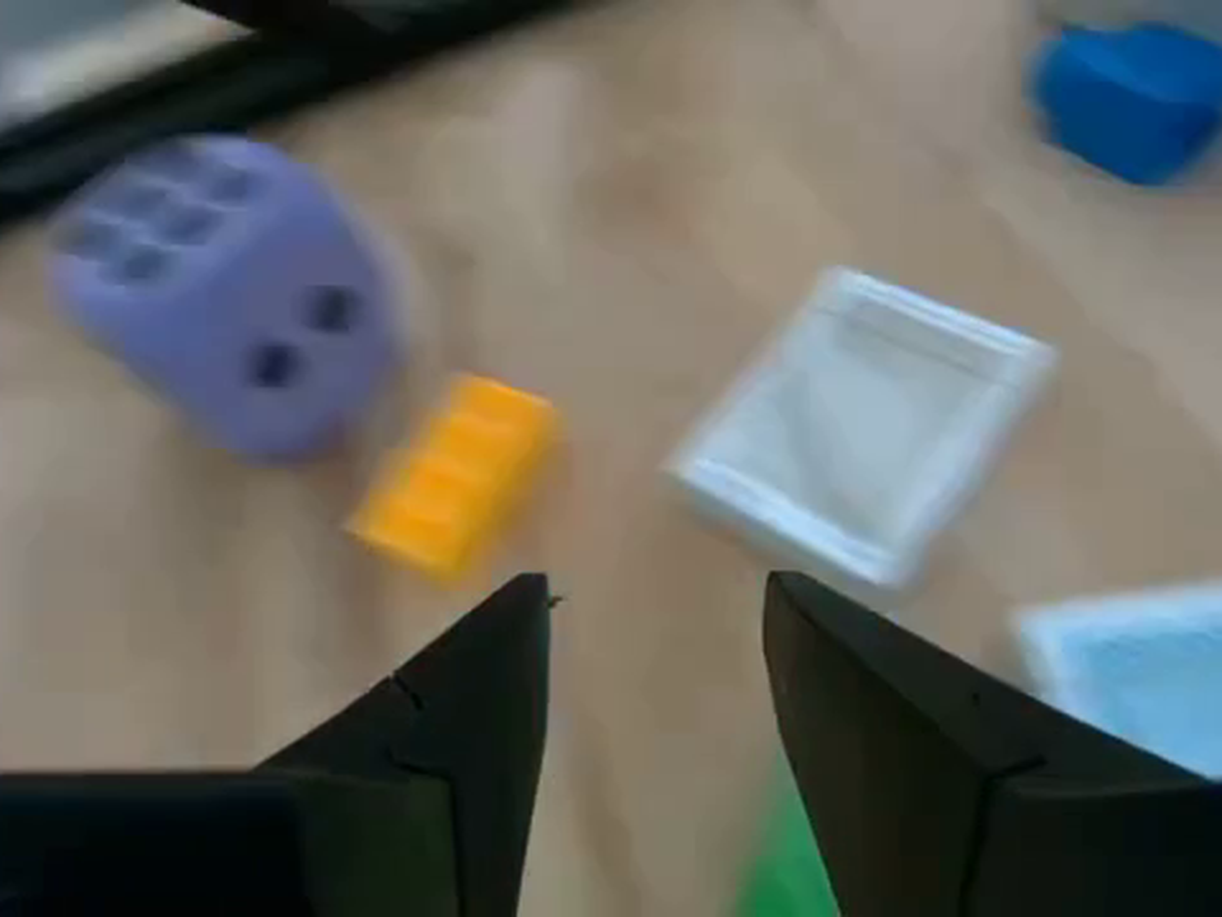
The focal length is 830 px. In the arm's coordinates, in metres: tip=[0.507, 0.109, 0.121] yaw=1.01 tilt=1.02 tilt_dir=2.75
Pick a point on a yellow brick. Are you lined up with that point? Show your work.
Yellow brick: pixel (451, 472)
Where the gripper would land, going straight down: (746, 815)
Offset right in the picture ≈ -0.075 m
Offset up in the picture ≈ 0.096 m
Picture right, in the arm's axes = (cos(yaw), sin(yaw)) = (cos(1.01), sin(1.01)) = (0.532, 0.847)
Picture up, in the arm's axes = (-sin(yaw), cos(yaw)) = (-0.847, 0.532)
Move = offset right · picture right + offset up · picture up = -0.075 · (0.532, 0.847) + 0.096 · (-0.847, 0.532) = (-0.121, -0.012) m
New position = tip + move = (0.507, 0.109) + (-0.121, -0.012) = (0.386, 0.097) m
Length of the move = √((-0.121)² + (-0.012)²) = 0.122 m
Lined up (within 0.02 m)? 0.122 ≥ 0.02, so no
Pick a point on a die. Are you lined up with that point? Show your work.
Die: pixel (245, 284)
Where the gripper would land, going straight down: (746, 815)
Offset right in the picture ≈ -0.122 m
Offset up in the picture ≈ 0.138 m
Picture right, in the arm's axes = (cos(yaw), sin(yaw)) = (cos(1.01), sin(1.01)) = (0.532, 0.847)
Picture up, in the arm's axes = (-sin(yaw), cos(yaw)) = (-0.847, 0.532)
Move = offset right · picture right + offset up · picture up = -0.122 · (0.532, 0.847) + 0.138 · (-0.847, 0.532) = (-0.182, -0.030) m
New position = tip + move = (0.507, 0.109) + (-0.182, -0.030) = (0.325, 0.079) m
Length of the move = √((-0.182)² + (-0.030)²) = 0.184 m
Lined up (within 0.02 m)? 0.184 ≥ 0.02, so no
